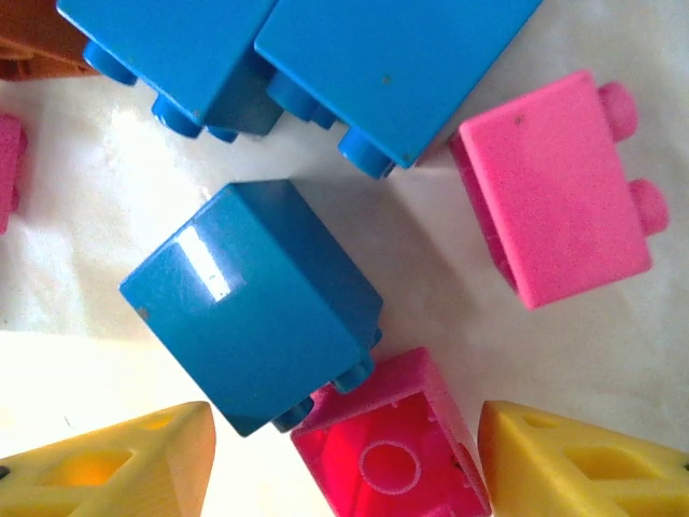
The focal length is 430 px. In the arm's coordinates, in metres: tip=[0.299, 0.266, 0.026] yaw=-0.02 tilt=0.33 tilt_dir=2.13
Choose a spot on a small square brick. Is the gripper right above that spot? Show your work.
Small square brick: at (393, 458)
Where the gripper would land: (347, 423)
Gap right in the image: about 0.010 m
Gap up in the image: about -0.005 m
Image right, in the arm's axes = (cos(yaw), sin(yaw)) = (cos(-0.02), sin(-0.02)) = (1.000, -0.020)
Image up, in the arm's axes = (-sin(yaw), cos(yaw)) = (0.020, 1.000)
Move = gap right * image right + gap up * image up = 0.010 * (1.000, -0.020) + (-0.005) * (0.020, 1.000) = (0.010, -0.005) m
Target = tip + move = (0.299, 0.266) + (0.010, -0.005) = (0.309, 0.261) m
Length of the move = sqrt(0.010^2 + (-0.005)^2) = 0.011 m
Lined up (within 0.02 m)? 0.011 < 0.02, so yes
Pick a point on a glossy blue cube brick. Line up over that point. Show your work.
Glossy blue cube brick: at (253, 302)
Where the gripper would land: (347, 423)
Gap right in the image: about -0.015 m
Gap up in the image: about 0.031 m
Image right, in the arm's axes = (cos(yaw), sin(yaw)) = (cos(-0.02), sin(-0.02)) = (1.000, -0.020)
Image up, in the arm's axes = (-sin(yaw), cos(yaw)) = (0.020, 1.000)
Move = gap right * image right + gap up * image up = -0.015 * (1.000, -0.020) + 0.031 * (0.020, 1.000) = (-0.014, 0.031) m
Target = tip + move = (0.299, 0.266) + (-0.014, 0.031) = (0.285, 0.297) m
Length of the move = sqrt((-0.014)^2 + 0.031^2) = 0.034 m
Lined up before the move (within 0.02 m)? 0.034 >= 0.02, so no
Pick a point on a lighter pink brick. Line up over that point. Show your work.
Lighter pink brick: at (549, 194)
Where the gripper would land: (347, 423)
Gap right in the image: about 0.034 m
Gap up in the image: about 0.050 m
Image right, in the arm's axes = (cos(yaw), sin(yaw)) = (cos(-0.02), sin(-0.02)) = (1.000, -0.020)
Image up, in the arm's axes = (-sin(yaw), cos(yaw)) = (0.020, 1.000)
Move = gap right * image right + gap up * image up = 0.034 * (1.000, -0.020) + 0.050 * (0.020, 1.000) = (0.035, 0.049) m
Target = tip + move = (0.299, 0.266) + (0.035, 0.049) = (0.334, 0.315) m
Length of the move = sqrt(0.035^2 + 0.049^2) = 0.060 m
Lined up before the move (within 0.02 m)? 0.060 >= 0.02, so no
